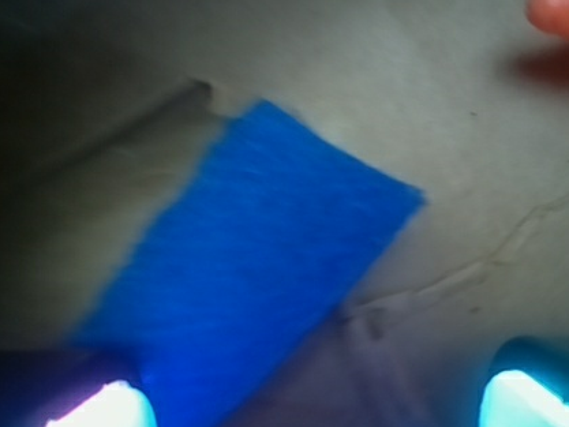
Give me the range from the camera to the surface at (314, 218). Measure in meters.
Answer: 0.067 m
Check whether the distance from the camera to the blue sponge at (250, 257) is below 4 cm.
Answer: no
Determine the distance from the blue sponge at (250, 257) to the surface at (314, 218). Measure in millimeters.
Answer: 11 mm
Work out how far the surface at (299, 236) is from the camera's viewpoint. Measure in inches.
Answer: 2.7 in
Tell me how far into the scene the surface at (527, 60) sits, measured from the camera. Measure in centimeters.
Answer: 8.8 cm
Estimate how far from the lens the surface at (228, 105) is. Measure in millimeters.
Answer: 89 mm
